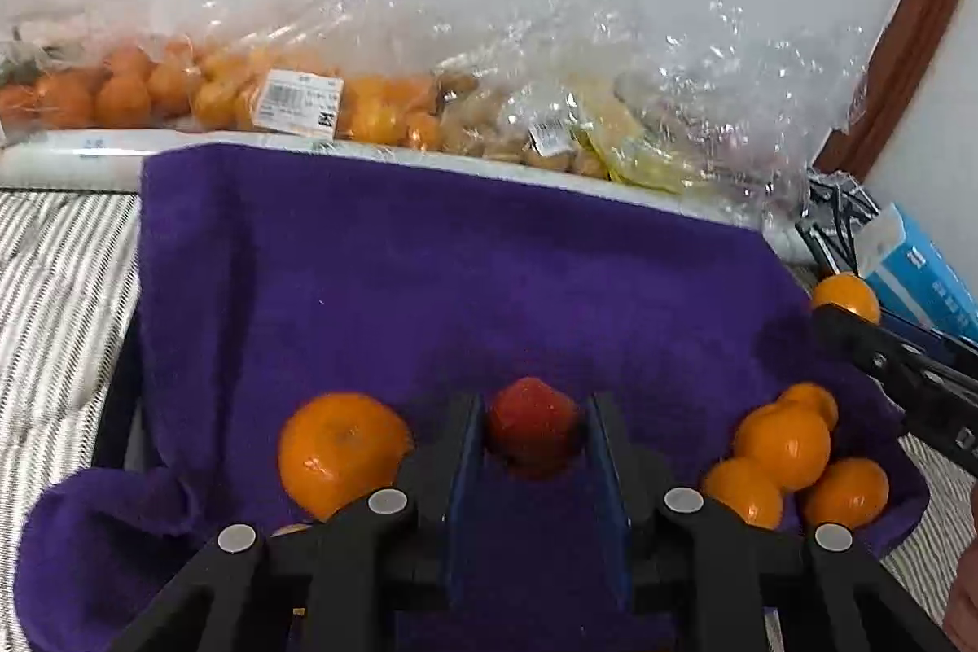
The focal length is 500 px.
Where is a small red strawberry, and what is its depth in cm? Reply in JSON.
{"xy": [533, 424], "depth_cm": 11.2}
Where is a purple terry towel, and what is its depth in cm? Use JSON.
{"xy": [419, 283], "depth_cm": 21.9}
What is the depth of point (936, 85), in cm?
45.8
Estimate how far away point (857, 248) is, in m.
0.38
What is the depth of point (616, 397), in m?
0.21
